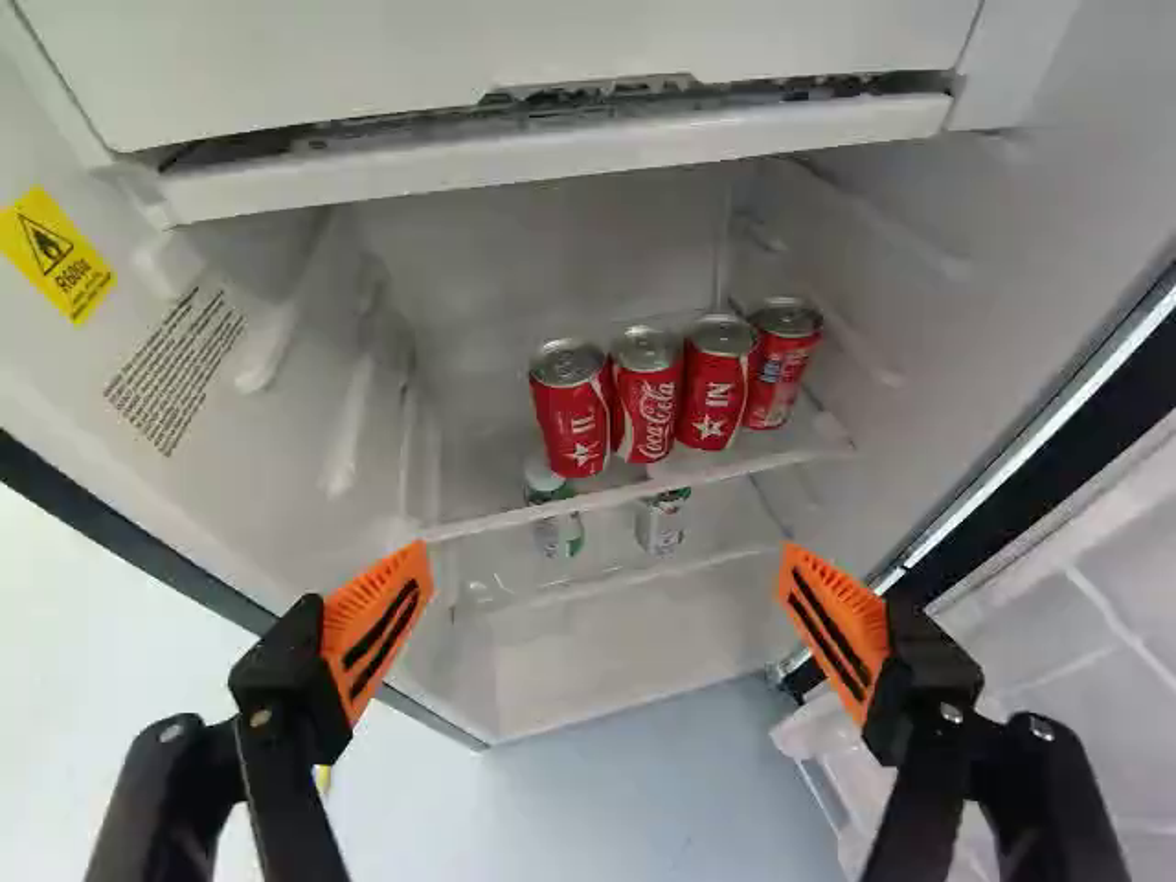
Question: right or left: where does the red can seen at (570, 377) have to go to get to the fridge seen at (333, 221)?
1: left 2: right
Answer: 1

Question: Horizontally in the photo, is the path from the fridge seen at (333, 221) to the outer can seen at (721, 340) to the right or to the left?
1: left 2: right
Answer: 2

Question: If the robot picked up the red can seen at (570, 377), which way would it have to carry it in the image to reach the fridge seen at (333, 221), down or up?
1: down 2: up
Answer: 2

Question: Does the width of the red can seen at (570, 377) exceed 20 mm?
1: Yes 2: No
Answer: 1

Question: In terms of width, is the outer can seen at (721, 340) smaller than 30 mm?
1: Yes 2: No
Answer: 2

